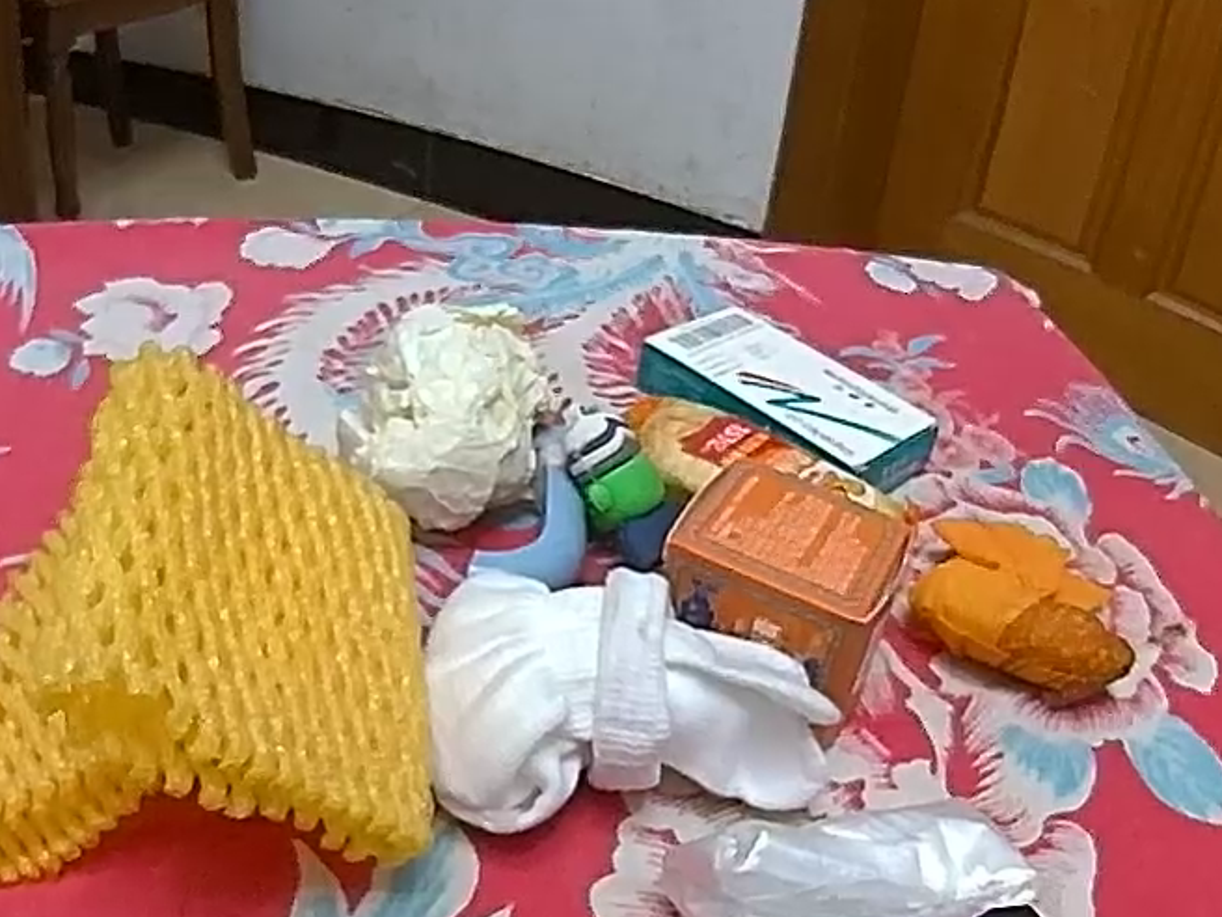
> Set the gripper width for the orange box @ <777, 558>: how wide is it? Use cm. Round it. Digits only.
5
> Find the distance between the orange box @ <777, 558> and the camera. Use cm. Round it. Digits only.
25
